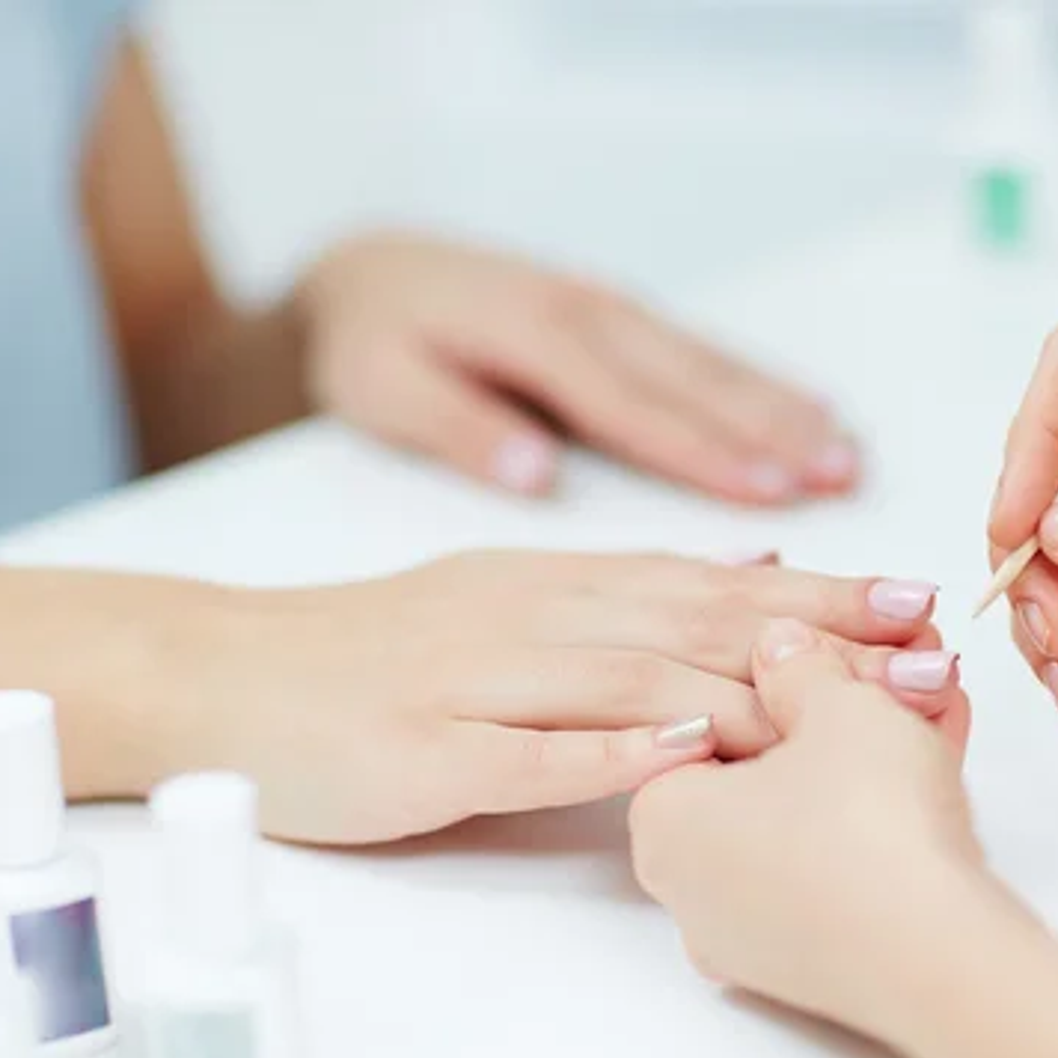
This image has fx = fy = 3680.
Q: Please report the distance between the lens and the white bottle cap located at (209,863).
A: approx. 73.6 cm
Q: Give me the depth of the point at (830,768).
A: approx. 78.4 cm
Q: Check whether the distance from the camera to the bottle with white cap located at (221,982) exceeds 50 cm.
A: yes
